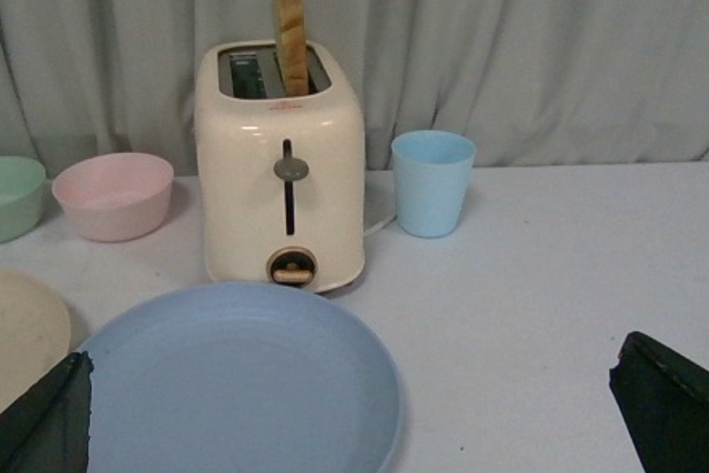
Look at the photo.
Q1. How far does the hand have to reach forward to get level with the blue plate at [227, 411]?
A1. That'd be 22.7 centimeters.

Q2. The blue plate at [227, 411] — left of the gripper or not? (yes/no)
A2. Yes

